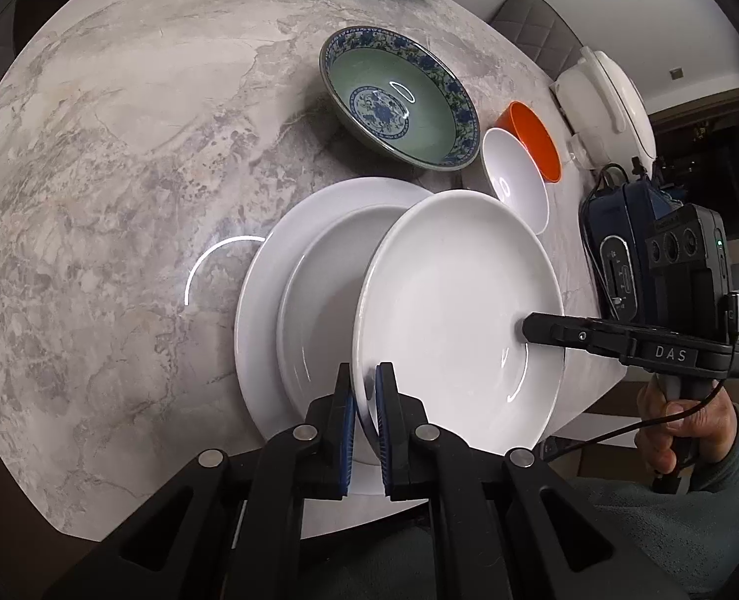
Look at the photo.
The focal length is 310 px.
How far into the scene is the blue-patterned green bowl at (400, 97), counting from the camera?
The blue-patterned green bowl at (400, 97) sits about 244 mm away.
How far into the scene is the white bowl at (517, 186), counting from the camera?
The white bowl at (517, 186) sits about 298 mm away.
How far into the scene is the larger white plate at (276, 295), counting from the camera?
The larger white plate at (276, 295) sits about 166 mm away.
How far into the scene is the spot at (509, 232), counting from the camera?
The spot at (509, 232) sits about 163 mm away.
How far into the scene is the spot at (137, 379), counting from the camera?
The spot at (137, 379) sits about 140 mm away.
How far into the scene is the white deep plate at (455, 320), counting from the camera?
The white deep plate at (455, 320) sits about 159 mm away.
